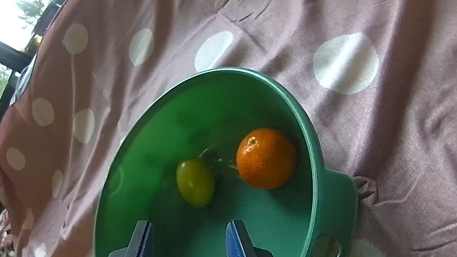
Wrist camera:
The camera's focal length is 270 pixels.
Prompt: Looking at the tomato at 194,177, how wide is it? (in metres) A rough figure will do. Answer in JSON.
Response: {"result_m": 0.03}

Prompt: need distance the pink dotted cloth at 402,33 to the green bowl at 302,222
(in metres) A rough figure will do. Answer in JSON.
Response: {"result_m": 0.18}

